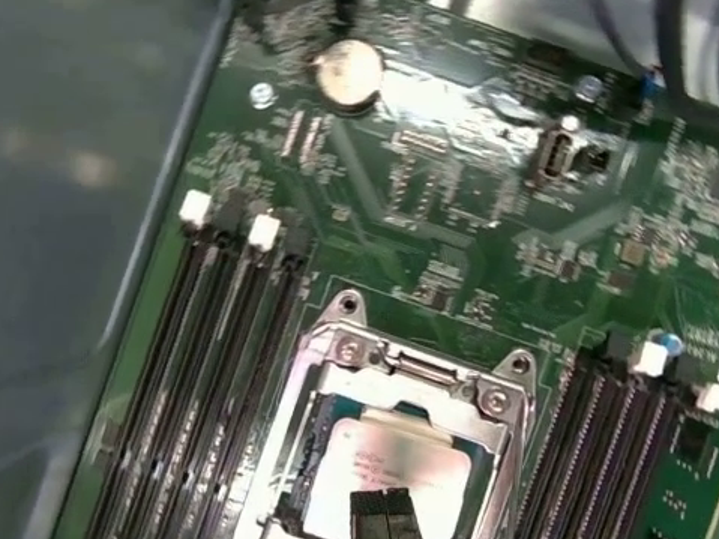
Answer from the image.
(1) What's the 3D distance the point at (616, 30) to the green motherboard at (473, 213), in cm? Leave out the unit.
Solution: 8.2
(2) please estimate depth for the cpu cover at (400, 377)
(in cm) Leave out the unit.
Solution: 17.8
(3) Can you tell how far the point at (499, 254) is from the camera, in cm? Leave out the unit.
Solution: 18.5
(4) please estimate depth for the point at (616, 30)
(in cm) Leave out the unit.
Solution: 20.0
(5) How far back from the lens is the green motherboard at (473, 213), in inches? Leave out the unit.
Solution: 7.3
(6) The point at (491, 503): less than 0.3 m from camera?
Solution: Yep
